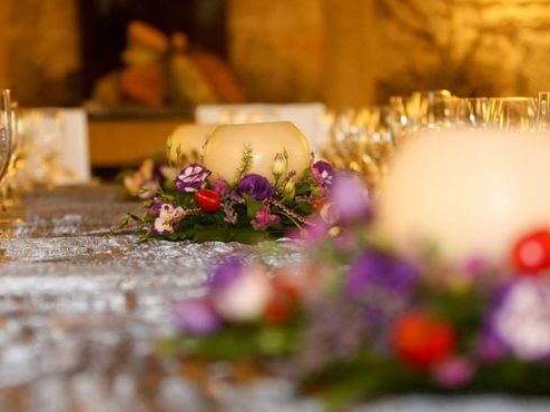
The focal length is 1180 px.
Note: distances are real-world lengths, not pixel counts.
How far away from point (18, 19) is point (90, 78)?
1.65 ft

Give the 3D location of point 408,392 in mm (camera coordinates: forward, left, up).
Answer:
(546, -61, -86)

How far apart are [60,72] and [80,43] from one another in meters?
0.19

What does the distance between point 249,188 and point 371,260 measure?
0.70m

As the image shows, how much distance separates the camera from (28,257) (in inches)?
43.3

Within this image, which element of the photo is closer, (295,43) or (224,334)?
(224,334)

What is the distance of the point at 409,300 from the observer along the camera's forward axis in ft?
1.83

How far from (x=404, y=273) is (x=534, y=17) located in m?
5.48

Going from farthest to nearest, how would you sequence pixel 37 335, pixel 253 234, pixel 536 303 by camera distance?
pixel 253 234 > pixel 37 335 > pixel 536 303

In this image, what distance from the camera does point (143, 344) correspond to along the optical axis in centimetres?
67

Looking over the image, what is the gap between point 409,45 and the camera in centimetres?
580

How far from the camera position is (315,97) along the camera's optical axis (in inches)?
242

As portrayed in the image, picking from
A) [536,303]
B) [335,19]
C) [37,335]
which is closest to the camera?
[536,303]

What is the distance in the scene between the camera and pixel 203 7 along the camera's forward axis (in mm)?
6161

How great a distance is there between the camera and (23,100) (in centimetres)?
624

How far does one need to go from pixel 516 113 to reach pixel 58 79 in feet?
16.2

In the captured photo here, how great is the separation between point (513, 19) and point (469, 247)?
5378 mm

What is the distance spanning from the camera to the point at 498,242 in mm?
636

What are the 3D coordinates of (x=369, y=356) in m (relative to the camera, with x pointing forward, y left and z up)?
(0.54, -0.04, -0.07)

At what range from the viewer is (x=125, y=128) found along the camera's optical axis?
19.9 feet

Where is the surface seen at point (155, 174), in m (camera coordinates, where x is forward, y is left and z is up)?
(2.00, 0.20, 0.05)

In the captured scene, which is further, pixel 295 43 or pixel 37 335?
pixel 295 43

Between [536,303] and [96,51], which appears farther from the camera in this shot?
[96,51]
